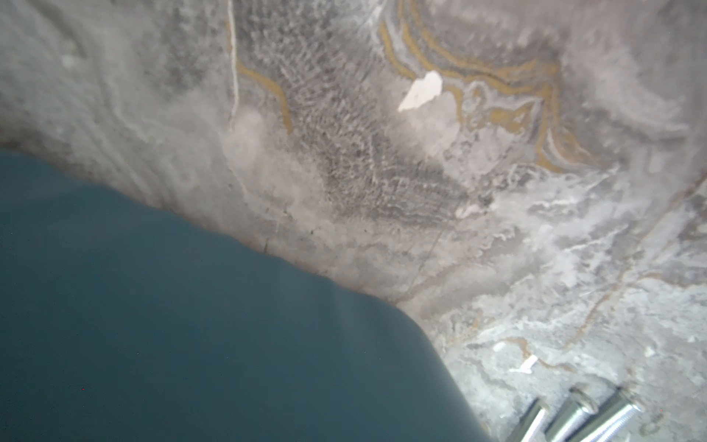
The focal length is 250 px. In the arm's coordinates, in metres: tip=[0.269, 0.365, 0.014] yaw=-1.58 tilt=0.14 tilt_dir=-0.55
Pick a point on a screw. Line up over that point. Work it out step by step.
Screw: at (578, 407)
Spot straight below the gripper: (343, 351)
Gap right in the image ≈ 0.113 m
Gap up in the image ≈ -0.039 m
Image right, in the arm's axes = (cos(yaw), sin(yaw)) = (cos(-1.58), sin(-1.58)) = (-0.009, -1.000)
Image up, in the arm's axes = (-sin(yaw), cos(yaw)) = (1.000, -0.009)
Move = gap right × image right + gap up × image up = 0.113 × (-0.009, -1.000) + (-0.039) × (1.000, -0.009) = (-0.040, -0.113) m
Target = tip + move = (0.269, 0.365) + (-0.040, -0.113) = (0.229, 0.252) m
Length of the move = √((-0.040)² + (-0.113)²) = 0.120 m
Lined up to begin with (within 0.02 m)? 0.120 ≥ 0.02, so no
